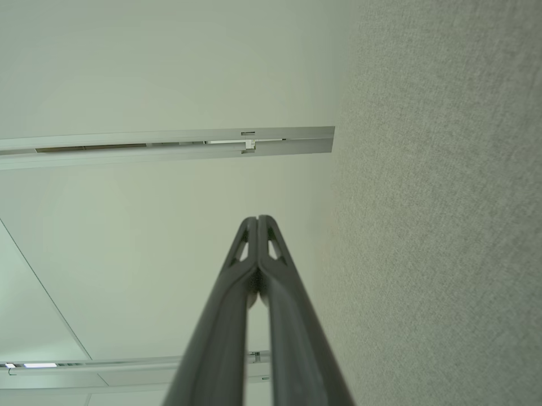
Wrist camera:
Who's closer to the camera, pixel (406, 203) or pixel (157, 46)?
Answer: Of pixel (406, 203) and pixel (157, 46), nearest the camera position is pixel (406, 203).
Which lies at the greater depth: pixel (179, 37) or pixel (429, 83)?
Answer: Of the two, pixel (179, 37) and pixel (429, 83), the farther is pixel (179, 37).
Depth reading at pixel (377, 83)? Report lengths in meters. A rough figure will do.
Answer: Relative to the camera, pixel (377, 83) sits at a depth of 0.27 m.
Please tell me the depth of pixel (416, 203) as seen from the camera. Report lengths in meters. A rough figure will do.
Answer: Pixel (416, 203) sits 0.21 m from the camera.
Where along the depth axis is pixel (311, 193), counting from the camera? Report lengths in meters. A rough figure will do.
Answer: Pixel (311, 193) is at a depth of 0.84 m.
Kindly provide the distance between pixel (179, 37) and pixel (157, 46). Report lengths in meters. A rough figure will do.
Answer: In the real scene, pixel (179, 37) and pixel (157, 46) are separated by 0.05 m, point to point.
